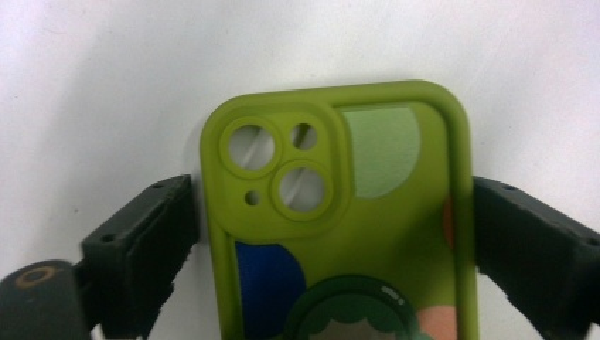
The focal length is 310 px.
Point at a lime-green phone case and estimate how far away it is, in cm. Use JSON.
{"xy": [336, 163], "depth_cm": 8.7}
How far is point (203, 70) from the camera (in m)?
0.096
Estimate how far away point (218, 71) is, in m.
0.096
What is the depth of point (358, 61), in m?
0.096
